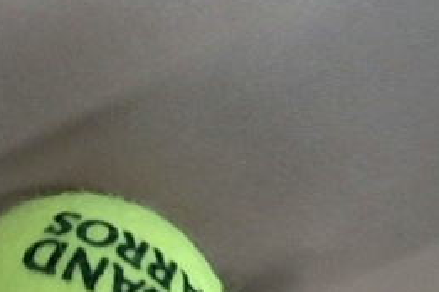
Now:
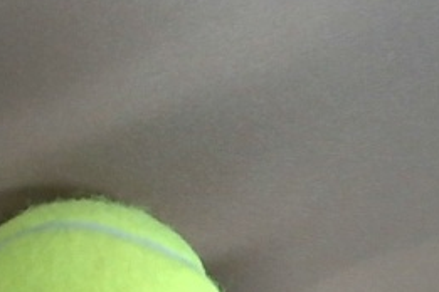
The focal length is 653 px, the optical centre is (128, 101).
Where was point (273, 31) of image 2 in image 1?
out of view
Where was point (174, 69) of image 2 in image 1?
out of view
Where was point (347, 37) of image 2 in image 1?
out of view
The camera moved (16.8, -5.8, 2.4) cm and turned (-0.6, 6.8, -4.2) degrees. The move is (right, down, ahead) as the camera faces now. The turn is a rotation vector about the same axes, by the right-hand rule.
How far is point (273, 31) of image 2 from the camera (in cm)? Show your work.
Same point in image 1: out of view, so can't triangulate
Estimated depth ≈ 16.1 cm
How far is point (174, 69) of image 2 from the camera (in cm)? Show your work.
Same point in image 1: out of view, so can't triangulate
Estimated depth ≈ 16.0 cm
